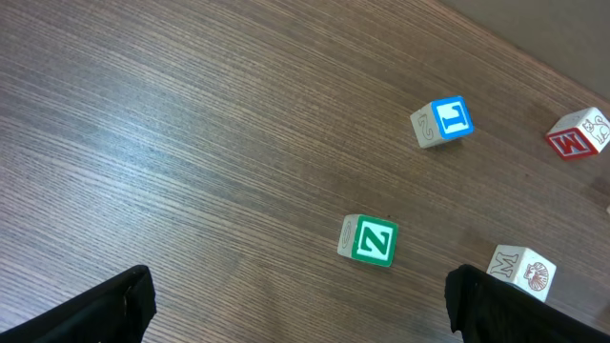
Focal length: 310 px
> Should you shift left or right to be lined up with the green-faced cube seen at <367, 239>?
right
> What distance separates the green-faced cube seen at <367, 239> from the camera (cm)? Roughly is fine. Number only.
21
